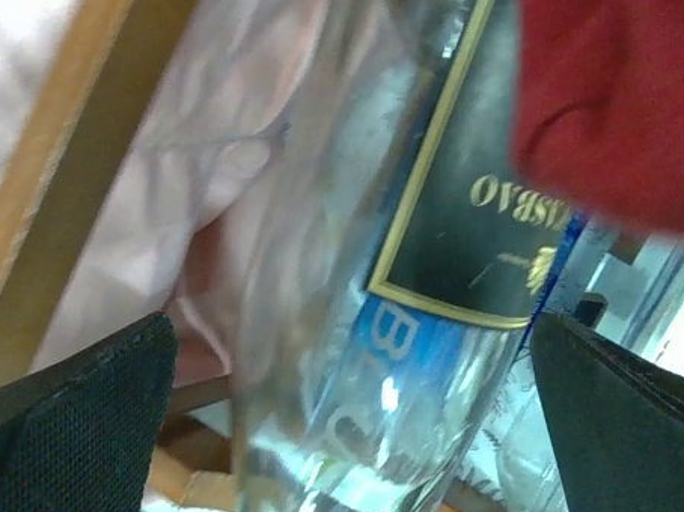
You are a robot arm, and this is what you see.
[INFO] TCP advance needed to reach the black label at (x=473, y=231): 2.1 cm.
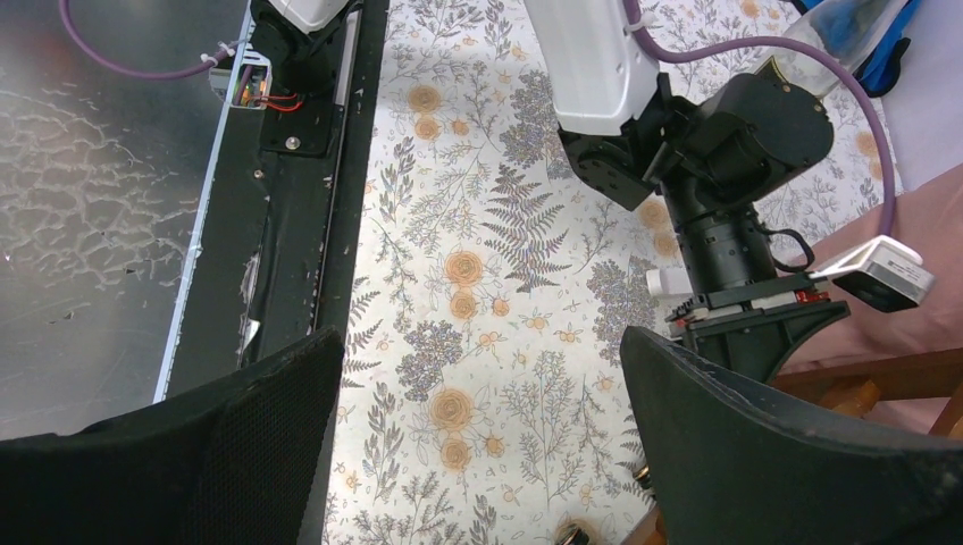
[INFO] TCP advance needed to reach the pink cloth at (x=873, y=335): 14.0 cm.
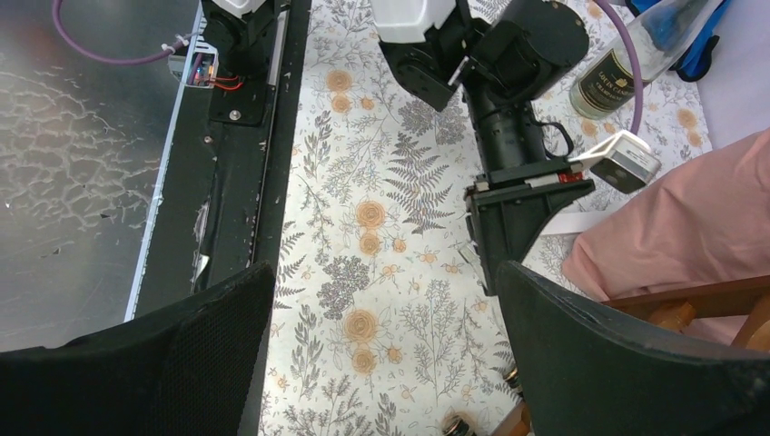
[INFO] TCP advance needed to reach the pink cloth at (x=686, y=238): 16.0 cm.
